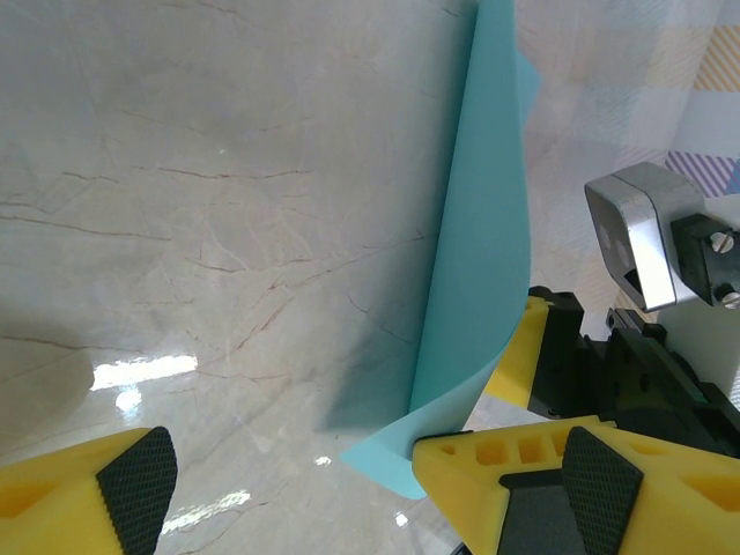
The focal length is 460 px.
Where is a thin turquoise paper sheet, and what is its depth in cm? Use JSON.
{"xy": [476, 303], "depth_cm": 16.0}
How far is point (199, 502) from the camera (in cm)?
13.3
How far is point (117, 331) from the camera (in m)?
0.098
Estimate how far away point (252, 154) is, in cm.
11.1
